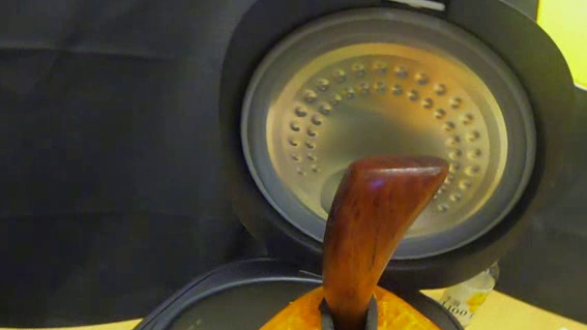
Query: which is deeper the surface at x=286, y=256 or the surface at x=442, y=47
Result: the surface at x=286, y=256
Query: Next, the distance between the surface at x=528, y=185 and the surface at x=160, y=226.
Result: 860 mm
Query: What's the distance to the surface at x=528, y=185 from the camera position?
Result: 153 mm
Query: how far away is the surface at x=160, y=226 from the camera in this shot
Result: 834 mm
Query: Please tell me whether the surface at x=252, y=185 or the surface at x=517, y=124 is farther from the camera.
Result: the surface at x=252, y=185
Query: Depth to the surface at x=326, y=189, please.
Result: 206 mm
